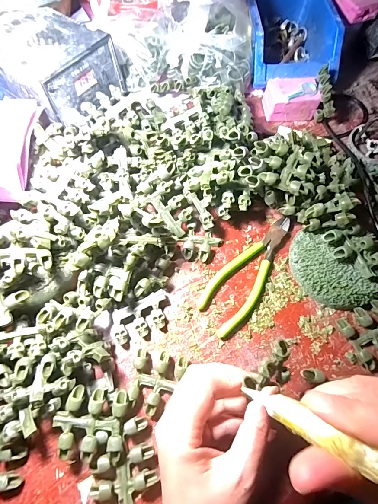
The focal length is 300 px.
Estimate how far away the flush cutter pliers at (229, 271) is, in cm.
34.5
